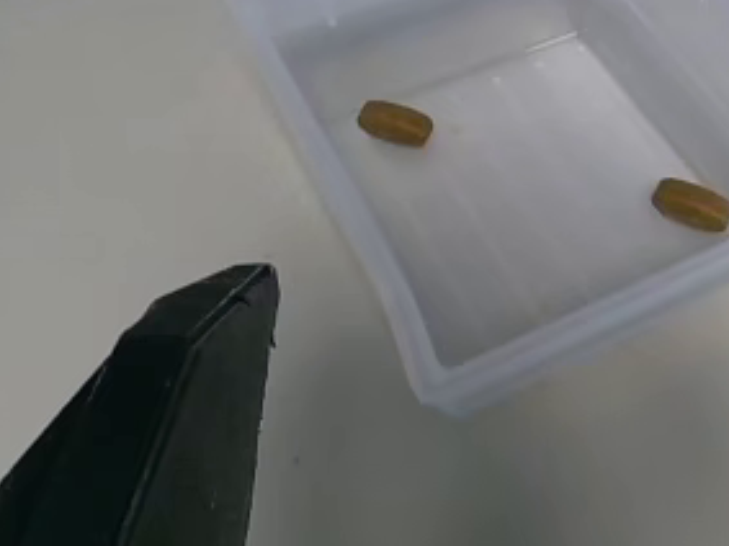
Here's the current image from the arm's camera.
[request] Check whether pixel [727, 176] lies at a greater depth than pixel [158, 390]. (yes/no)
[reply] yes
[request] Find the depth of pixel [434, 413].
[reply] 220 millimetres
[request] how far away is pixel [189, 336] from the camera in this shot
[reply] 102 millimetres
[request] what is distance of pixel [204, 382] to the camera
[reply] 101 millimetres
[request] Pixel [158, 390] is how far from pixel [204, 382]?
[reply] 7 millimetres
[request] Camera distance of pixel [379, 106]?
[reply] 254 millimetres
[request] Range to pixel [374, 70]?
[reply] 269 millimetres
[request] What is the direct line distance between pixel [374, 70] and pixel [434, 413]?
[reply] 98 millimetres
